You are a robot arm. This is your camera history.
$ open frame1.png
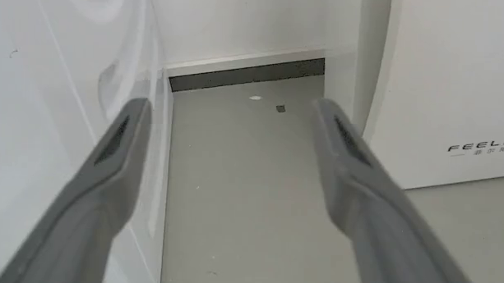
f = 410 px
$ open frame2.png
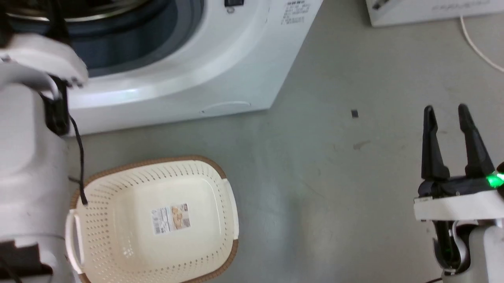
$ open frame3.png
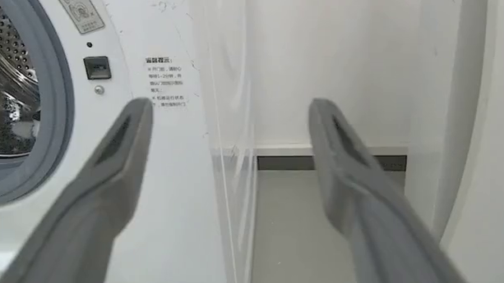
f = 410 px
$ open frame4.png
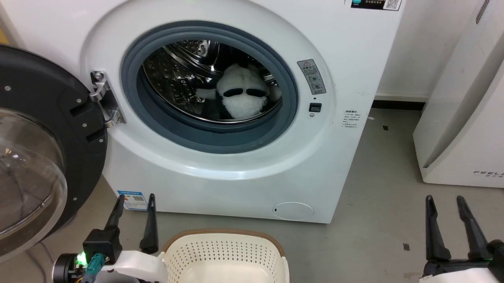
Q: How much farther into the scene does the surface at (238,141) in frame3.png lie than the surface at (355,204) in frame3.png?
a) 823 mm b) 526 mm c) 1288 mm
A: b)
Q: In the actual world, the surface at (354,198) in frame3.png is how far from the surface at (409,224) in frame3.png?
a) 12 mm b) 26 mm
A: a)
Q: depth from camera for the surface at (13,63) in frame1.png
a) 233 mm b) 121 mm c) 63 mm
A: a)
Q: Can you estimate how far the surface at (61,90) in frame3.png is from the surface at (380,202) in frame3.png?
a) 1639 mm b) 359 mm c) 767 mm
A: b)
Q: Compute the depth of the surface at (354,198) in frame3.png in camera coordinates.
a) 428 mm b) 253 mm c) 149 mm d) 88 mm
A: d)
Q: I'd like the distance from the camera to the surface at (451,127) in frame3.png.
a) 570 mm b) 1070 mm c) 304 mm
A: a)
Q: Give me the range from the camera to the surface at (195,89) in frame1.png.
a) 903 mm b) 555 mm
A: a)
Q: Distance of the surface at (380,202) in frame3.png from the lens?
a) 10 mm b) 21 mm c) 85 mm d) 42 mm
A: c)
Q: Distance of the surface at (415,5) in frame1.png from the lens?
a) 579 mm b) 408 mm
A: b)
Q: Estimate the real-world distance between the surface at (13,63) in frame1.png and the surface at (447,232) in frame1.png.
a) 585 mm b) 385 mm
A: a)
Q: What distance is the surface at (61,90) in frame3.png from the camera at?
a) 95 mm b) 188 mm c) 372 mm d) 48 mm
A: c)
